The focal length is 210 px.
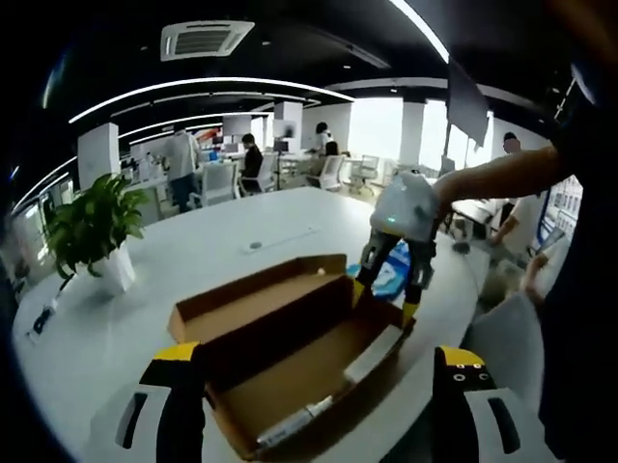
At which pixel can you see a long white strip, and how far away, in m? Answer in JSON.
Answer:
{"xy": [285, 236], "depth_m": 0.686}

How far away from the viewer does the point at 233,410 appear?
0.21 meters

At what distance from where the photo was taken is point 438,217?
0.830 ft

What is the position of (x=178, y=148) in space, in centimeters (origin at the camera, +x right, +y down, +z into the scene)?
(-179.9, -133.2, 186.9)

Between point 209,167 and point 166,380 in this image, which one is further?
point 209,167

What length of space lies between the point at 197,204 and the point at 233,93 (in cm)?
383.9

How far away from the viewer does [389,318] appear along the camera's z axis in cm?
31.0

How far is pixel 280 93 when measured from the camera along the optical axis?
4312 millimetres

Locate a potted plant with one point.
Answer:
[92, 227]

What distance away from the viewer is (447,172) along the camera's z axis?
0.90 meters

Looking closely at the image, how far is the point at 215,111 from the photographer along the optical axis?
488.5 cm

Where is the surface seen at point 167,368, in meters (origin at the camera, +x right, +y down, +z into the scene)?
(-0.069, 0.052, 0.061)

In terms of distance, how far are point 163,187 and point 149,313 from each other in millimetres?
3217

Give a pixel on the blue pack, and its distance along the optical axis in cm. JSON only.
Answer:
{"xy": [390, 279], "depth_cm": 45.2}

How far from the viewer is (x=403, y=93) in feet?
11.17

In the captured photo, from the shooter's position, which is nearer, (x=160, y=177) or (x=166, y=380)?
(x=166, y=380)

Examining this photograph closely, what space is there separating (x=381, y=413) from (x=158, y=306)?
50.5cm

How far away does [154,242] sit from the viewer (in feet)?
2.02

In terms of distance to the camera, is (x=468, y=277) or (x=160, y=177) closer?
(x=468, y=277)

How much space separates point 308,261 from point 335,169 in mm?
2787
